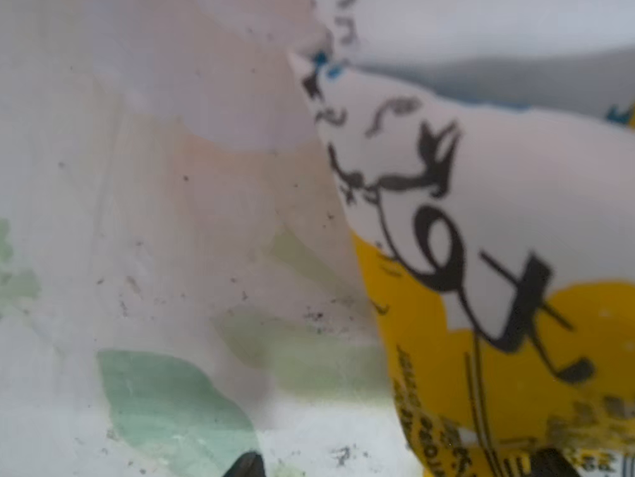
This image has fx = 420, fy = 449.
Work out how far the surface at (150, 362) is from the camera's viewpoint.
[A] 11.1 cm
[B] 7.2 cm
A
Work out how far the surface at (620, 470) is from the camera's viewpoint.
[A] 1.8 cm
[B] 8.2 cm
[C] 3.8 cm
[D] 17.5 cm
B
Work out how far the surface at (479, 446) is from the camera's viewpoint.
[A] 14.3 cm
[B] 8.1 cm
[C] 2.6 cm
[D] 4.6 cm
B
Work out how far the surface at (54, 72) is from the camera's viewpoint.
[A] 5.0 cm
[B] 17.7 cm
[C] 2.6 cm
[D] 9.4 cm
D
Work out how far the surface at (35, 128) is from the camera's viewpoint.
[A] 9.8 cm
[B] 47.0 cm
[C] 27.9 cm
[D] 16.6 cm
A
